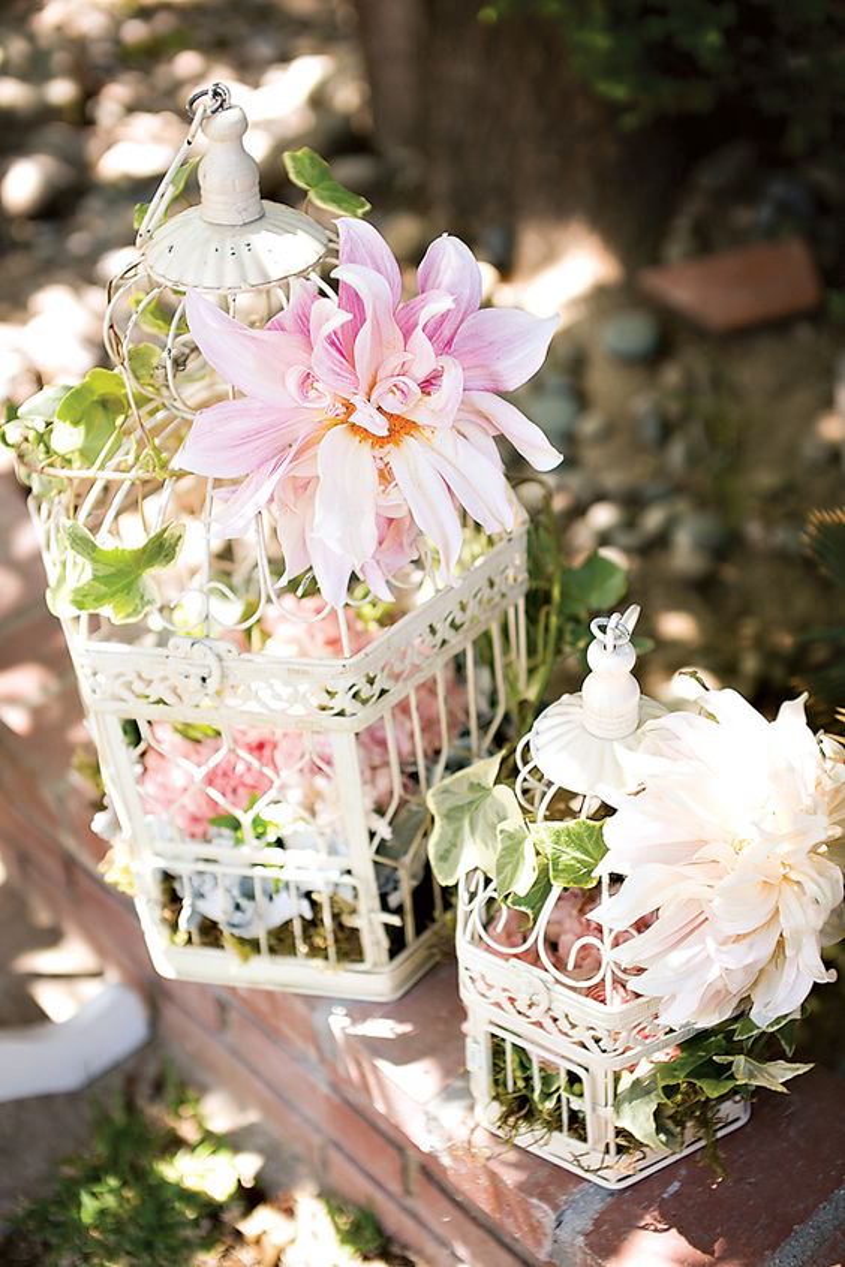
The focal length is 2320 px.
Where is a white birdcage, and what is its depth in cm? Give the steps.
Pixel: (301, 707)
Edges: (197, 101), (331, 992)
Apparent size = √((331 - 197)² + (992 - 101)²) = 901 px
True size ≈ 40.8 cm
Distance from the camera = focal length · true size / apparent size = 2320 · 40.8 / 901 = 105.1 cm
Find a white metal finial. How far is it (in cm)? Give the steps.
Pixel: (595, 713)
Edges: (567, 788), (637, 605)
Apparent size = √((637 - 567)² + (788 - 605)²) = 196 px
True size ≈ 7.8 cm
Distance from the camera = focal length · true size / apparent size = 2320 · 7.8 / 196 = 92.3 cm
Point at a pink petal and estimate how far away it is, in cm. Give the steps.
Pixel: (427, 499)
Edges: (402, 442), (453, 572)
Apparent size = √((453 - 402)² + (572 - 442)²) = 140 px
True size ≈ 5.4 cm
Distance from the camera = focal length · true size / apparent size = 2320 · 5.4 / 140 = 89.5 cm
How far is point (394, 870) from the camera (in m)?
1.076
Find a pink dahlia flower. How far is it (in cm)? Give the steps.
Pixel: (369, 411)
Edges: (219, 518), (555, 318)
Apparent size = √((555 - 219)² + (518 - 318)²) = 391 px
True size ≈ 15.0 cm
Distance from the camera = focal length · true size / apparent size = 2320 · 15.0 / 391 = 89.0 cm
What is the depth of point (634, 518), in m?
1.777
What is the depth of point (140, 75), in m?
2.452
